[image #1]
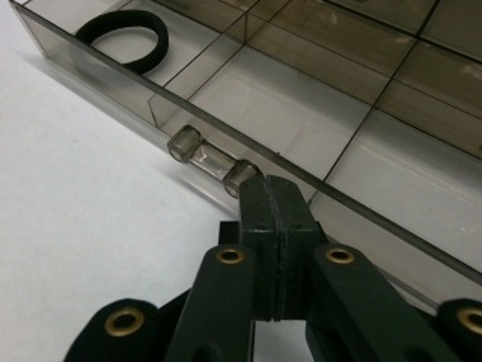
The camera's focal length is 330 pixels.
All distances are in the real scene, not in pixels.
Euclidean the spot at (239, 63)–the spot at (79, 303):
12.6 cm
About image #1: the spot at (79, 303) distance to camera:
10.5 cm
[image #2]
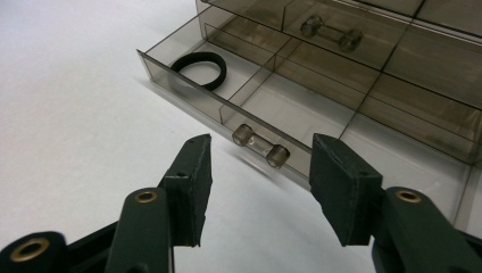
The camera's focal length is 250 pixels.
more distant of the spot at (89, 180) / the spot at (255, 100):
the spot at (255, 100)
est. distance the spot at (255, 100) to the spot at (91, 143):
11.9 cm
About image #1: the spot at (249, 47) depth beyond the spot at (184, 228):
5.0 cm
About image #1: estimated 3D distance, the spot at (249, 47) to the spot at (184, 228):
10.3 cm
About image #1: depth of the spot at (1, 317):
10.2 cm
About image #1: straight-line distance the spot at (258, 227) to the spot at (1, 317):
9.1 cm
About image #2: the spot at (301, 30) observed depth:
15.3 cm
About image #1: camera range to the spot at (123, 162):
13.3 cm
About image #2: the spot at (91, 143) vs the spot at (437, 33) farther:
the spot at (91, 143)
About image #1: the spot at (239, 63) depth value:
16.4 cm
